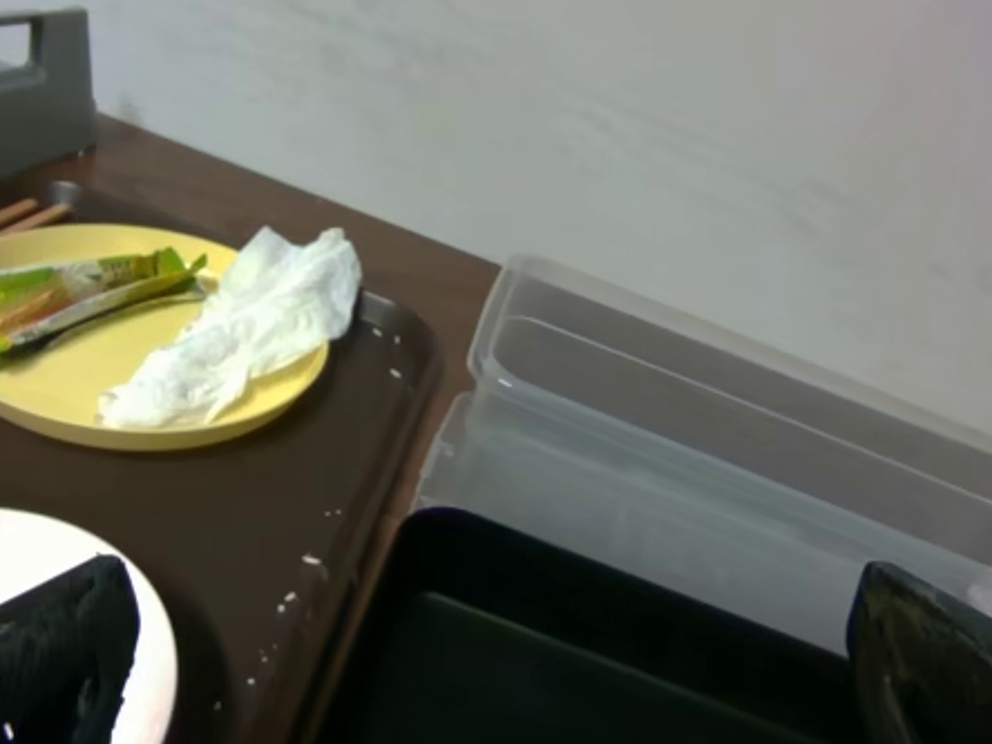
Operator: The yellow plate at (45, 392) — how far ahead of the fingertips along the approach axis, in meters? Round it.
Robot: 0.21 meters forward.
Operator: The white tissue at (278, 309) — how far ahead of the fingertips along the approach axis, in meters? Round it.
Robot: 0.30 meters forward.
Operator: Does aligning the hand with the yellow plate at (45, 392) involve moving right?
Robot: No.
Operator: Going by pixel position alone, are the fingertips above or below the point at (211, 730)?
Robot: The fingertips appear above the point at (211, 730) in the 2D image.
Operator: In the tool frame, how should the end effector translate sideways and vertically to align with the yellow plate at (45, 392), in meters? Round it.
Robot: The gripper should go 0.20 meters to the left and 0.08 meters down.
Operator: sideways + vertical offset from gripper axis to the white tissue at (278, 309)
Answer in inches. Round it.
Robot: To center the white tissue at (278, 309) on the tool axis, the gripper moves 4 inches to the left and 3 inches down.
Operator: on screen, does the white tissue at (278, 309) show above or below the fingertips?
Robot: In the image, the white tissue at (278, 309) is above the fingertips.
